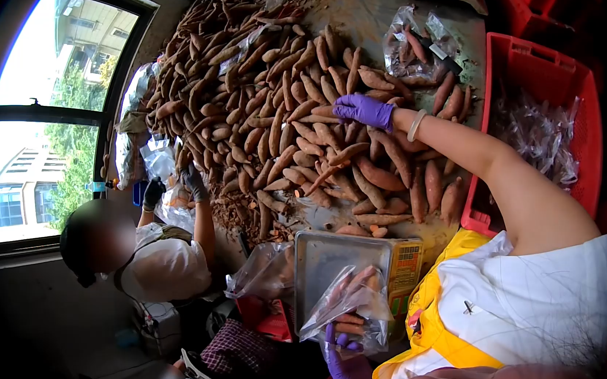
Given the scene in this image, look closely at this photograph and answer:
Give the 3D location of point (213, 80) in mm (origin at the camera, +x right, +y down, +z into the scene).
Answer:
(-355, -419, 747)

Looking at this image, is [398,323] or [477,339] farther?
[398,323]

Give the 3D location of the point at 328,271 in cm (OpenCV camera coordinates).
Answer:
(6.3, 21.5, 55.5)

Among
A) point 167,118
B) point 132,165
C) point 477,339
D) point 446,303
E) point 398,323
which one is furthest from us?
point 132,165

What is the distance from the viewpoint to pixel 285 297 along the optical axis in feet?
2.378

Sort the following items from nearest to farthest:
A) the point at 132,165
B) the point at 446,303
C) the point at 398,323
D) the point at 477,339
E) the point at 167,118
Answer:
1. the point at 477,339
2. the point at 446,303
3. the point at 398,323
4. the point at 167,118
5. the point at 132,165

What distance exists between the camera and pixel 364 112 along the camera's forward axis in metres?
0.406

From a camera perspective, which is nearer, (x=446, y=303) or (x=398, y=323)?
(x=446, y=303)

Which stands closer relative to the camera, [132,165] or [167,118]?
[167,118]

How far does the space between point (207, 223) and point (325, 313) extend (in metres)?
0.467

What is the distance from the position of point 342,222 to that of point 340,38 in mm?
602

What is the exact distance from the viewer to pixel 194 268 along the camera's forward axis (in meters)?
0.616

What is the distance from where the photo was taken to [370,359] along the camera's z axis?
362 mm

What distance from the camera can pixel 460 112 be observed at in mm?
457

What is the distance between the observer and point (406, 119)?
37.6 centimetres

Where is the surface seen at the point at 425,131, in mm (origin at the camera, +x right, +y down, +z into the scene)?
(217, -106, 353)

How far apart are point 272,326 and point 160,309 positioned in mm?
949

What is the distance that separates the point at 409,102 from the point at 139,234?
38.71 inches

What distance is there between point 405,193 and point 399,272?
0.204 metres

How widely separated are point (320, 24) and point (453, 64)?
0.487 metres

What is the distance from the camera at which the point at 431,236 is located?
516mm

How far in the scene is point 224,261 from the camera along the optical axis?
0.891 m

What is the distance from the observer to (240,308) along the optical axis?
153.0cm
